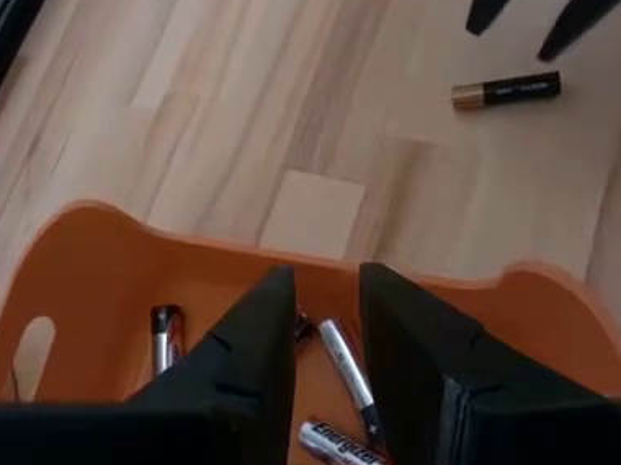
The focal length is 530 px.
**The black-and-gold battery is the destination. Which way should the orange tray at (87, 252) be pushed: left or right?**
right

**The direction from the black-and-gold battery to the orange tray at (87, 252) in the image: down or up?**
down

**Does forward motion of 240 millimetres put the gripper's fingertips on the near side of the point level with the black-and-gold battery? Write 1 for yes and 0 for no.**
0

